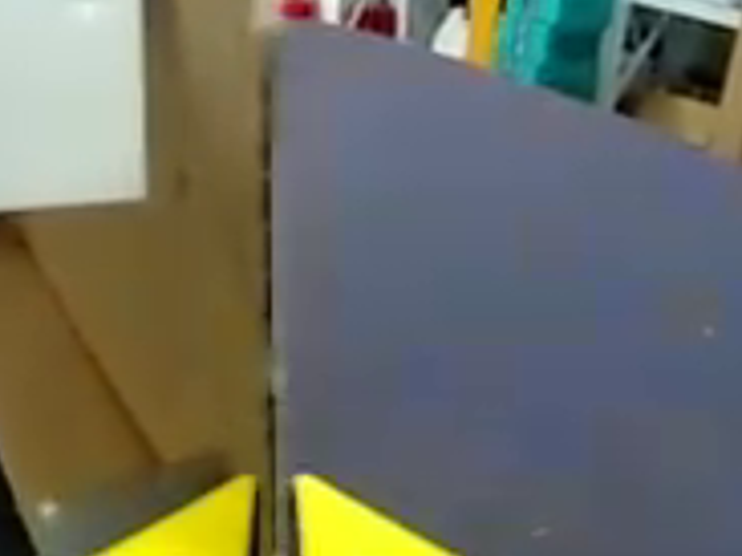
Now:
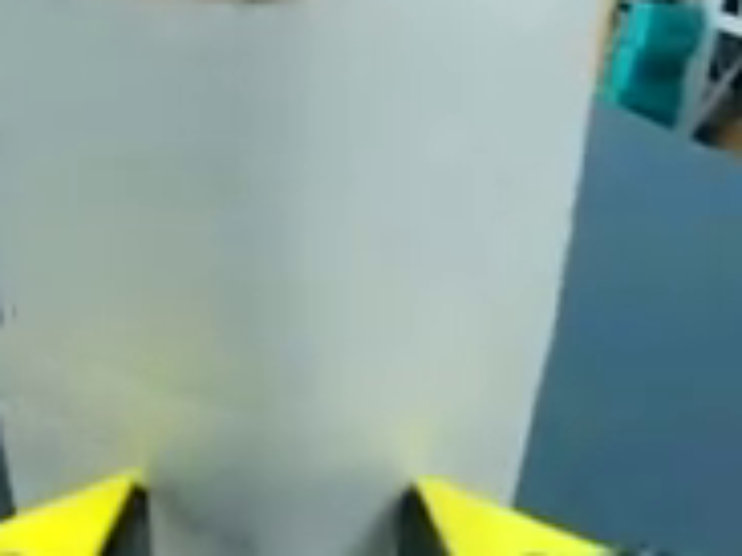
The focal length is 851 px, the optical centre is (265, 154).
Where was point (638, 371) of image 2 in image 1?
[464, 288]
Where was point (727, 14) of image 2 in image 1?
out of view
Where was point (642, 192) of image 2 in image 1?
[501, 142]
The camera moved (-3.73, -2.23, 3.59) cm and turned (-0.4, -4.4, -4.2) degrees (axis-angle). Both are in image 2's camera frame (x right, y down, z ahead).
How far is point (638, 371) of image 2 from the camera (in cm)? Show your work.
Same point in image 1: (464, 288)
Lens distortion: too large to triangulate
Depth ≈ 28.2 cm
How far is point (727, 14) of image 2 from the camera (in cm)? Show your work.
Same point in image 1: out of view, so can't triangulate
Depth ≈ 257.7 cm
